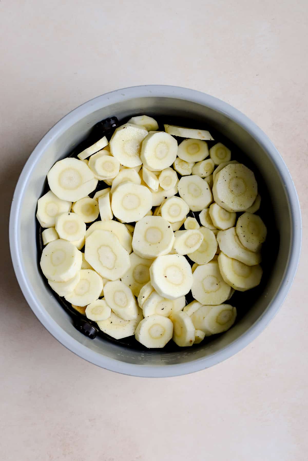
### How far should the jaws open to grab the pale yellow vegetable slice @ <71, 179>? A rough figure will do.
0.04 meters

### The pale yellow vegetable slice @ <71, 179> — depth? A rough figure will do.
0.45 meters

